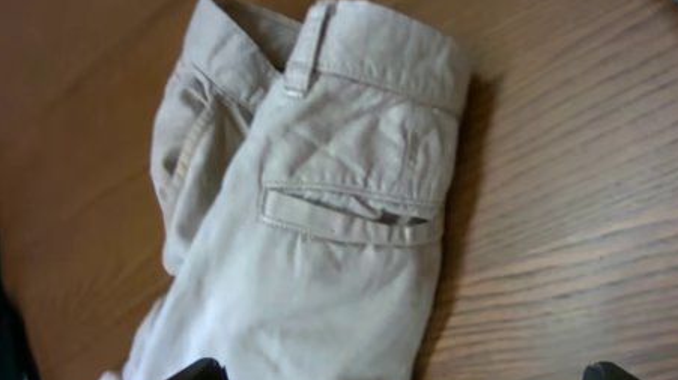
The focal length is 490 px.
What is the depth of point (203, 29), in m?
0.325
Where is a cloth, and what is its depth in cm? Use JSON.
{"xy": [305, 126], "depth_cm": 24.0}
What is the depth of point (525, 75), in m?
0.319
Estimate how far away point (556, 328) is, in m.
0.295
